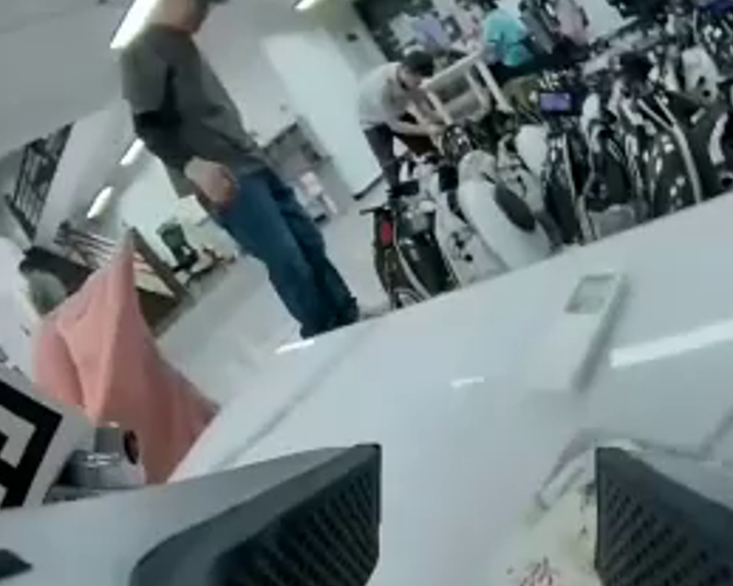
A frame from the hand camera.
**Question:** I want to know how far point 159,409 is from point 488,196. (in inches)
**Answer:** 39.4

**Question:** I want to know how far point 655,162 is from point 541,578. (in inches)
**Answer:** 28.4

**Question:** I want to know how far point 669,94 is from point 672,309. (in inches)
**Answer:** 32.9

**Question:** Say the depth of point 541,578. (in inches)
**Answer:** 9.1

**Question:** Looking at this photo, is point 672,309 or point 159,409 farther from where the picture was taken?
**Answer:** point 159,409

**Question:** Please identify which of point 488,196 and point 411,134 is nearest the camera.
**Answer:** point 488,196

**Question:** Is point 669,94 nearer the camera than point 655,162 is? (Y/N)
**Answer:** N

